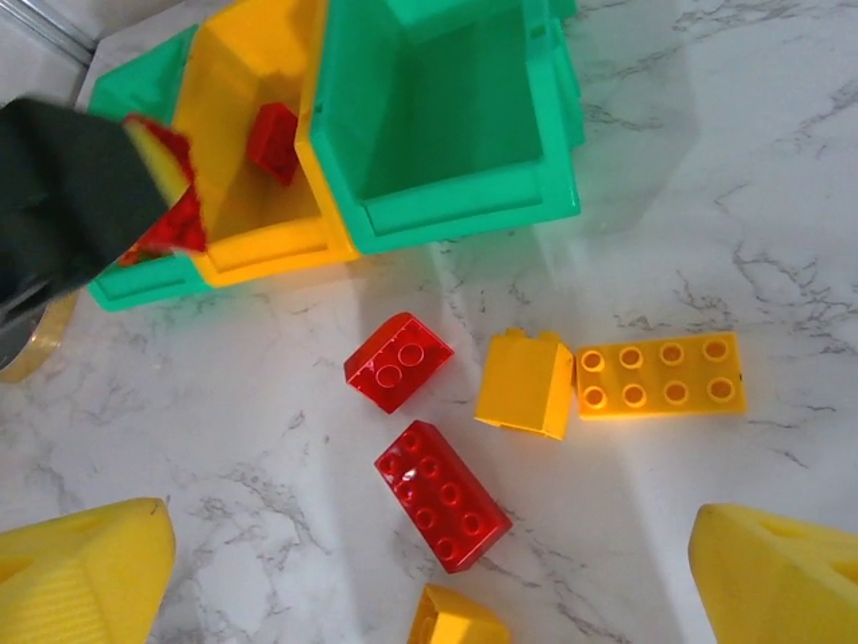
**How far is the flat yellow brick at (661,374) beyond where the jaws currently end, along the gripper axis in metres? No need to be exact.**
The approach depth from the fingertips to the flat yellow brick at (661,374) is about 0.12 m.

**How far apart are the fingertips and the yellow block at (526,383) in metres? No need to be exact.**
Measured from the fingertips, the yellow block at (526,383) is 0.13 m away.

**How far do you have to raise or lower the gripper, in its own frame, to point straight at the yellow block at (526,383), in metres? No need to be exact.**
The up/down offset of the yellow block at (526,383) from the tool axis, in the gripper's frame, is 0.04 m down.

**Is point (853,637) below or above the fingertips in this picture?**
Point (853,637) appears below the fingertips in the picture.

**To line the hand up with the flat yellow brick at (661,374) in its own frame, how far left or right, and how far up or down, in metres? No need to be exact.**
Aligning the claw with the flat yellow brick at (661,374) in the gripper frame takes 0.09 m right and 0.04 m down.

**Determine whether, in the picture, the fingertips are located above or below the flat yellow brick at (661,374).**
In the picture, the fingertips are below the flat yellow brick at (661,374).

